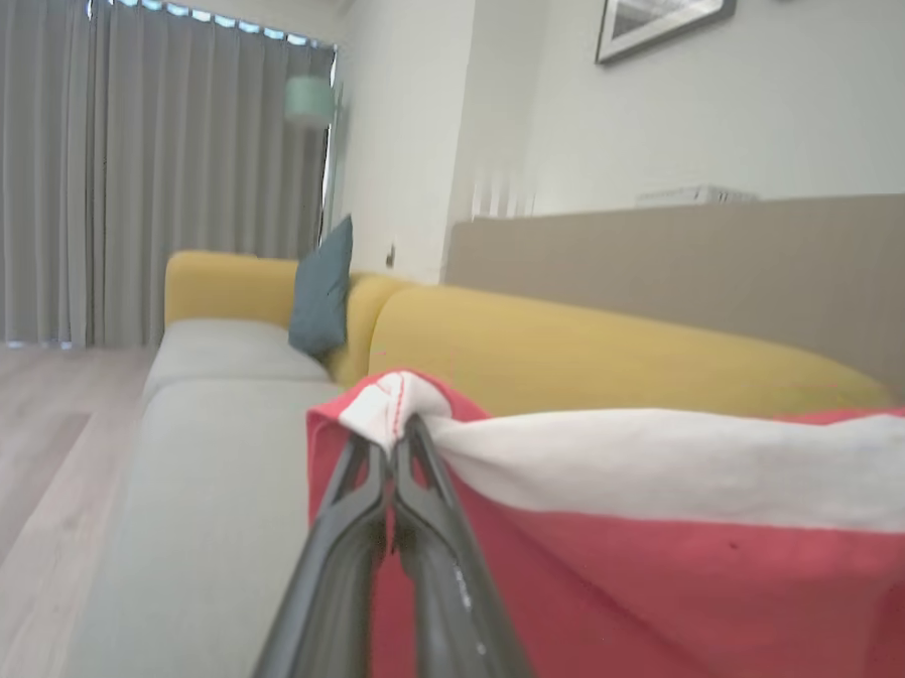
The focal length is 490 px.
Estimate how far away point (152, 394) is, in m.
1.34
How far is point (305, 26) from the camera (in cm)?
313.8
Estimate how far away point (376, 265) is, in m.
2.41
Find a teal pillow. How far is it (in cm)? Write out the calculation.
Pixel: (316, 328)
Edge pixels: (316, 355), (323, 238)
Size in pixels = √((323 − 316)² + (355 − 238)²) = 117 px
Real size ≈ 42.1 cm
Distance from the camera = focal length × real size ÷ size in pixels = 490 × 42.1 ÷ 117 = 176.3 cm
